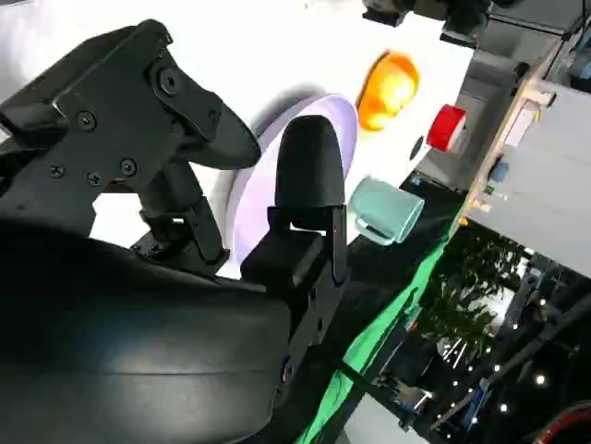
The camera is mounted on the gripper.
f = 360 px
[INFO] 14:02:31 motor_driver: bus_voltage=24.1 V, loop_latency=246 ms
If you measured straight from the point at (311, 419) to the mug at (384, 212) with a ruler, what would you get? Use m.
=> 0.53 metres
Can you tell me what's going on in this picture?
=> A black robotic gripper reaches over a white table holding a lavender dish, a pale green mug, an orange object and a small red and white item, with a dark room full of small lights and a plant behind.
The mug at (384, 212) is how far from the camera? Use m.
=> 0.55 metres
Is the point at (417, 350) more remote from the camera than the point at (311, 419)? Answer yes or no.
=> yes
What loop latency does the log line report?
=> 246 ms
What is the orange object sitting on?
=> It is sitting on the white tabletop.
Identify the one closer to the camera: the point at (513, 195) or the point at (291, 72).
=> the point at (291, 72)
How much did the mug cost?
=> Can't tell from the photo.
